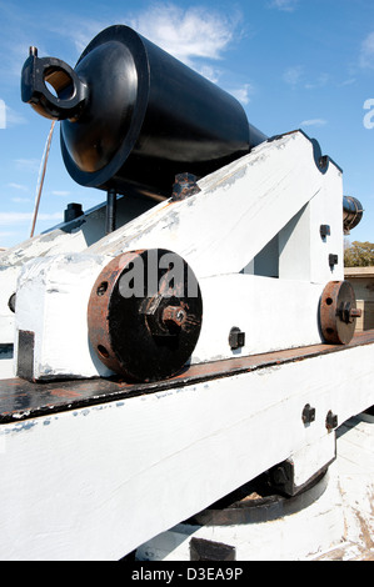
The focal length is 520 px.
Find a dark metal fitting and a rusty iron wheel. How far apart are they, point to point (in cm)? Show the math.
Dark metal fitting: pixel (56, 81), depth ≈ 215.8 cm
Rusty iron wheel: pixel (145, 315), depth ≈ 152.7 cm
Gap across the image ≈ 103.5 cm
Depth gap = 215.8 - 152.7 = 63.1 cm
Distance = √(gap across the image² + depth gap²) = √(103.5² + 63.1²) = 121.2 cm
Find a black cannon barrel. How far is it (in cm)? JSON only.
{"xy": [136, 115], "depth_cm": 214.2}
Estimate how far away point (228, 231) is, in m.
2.060
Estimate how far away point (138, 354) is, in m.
1.520
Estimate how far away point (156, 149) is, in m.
2.261
